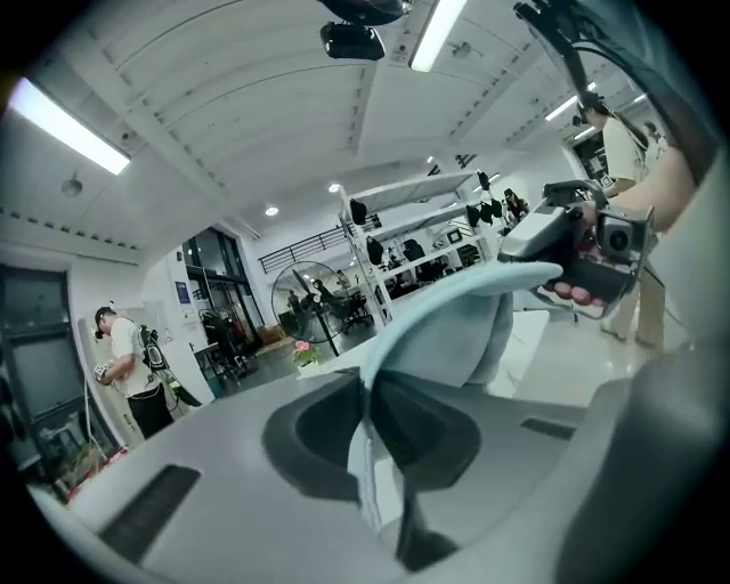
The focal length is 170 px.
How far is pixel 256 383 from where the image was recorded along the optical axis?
93.90 inches

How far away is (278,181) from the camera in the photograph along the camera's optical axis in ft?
7.014

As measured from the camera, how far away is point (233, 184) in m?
1.719

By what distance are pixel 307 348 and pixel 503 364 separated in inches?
26.24

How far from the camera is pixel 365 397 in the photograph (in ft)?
0.304

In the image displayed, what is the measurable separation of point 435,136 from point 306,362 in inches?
148.95

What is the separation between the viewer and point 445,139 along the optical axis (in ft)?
8.141

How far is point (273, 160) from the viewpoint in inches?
68.30

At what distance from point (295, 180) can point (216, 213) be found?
4.275 ft

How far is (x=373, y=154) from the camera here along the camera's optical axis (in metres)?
2.343

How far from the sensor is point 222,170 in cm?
143.1

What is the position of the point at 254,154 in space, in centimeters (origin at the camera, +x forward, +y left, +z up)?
(149.9, 127.0, 155.1)

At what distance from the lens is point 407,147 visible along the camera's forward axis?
242.8cm

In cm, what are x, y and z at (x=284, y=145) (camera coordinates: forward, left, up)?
(160.6, 95.7, 171.1)

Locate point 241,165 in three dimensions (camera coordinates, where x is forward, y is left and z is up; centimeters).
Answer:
(154.0, 147.3, 146.2)
